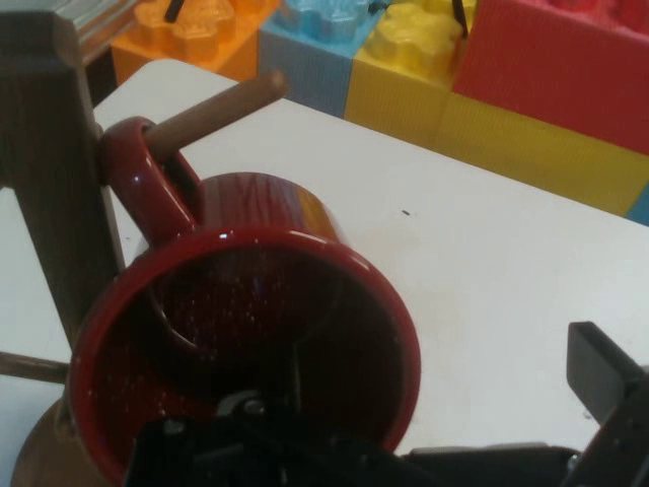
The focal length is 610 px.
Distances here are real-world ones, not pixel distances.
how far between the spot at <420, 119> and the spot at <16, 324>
0.650 metres

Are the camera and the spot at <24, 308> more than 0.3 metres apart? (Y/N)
Y

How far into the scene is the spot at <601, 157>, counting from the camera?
I'd say 0.853 metres.

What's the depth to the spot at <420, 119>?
0.924 metres from the camera.

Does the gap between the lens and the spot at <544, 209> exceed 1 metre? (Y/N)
N

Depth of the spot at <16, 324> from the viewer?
Roughly 0.445 metres.

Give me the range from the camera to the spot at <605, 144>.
Roughly 0.837 metres from the viewpoint.

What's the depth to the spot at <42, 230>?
I'd say 0.188 metres.

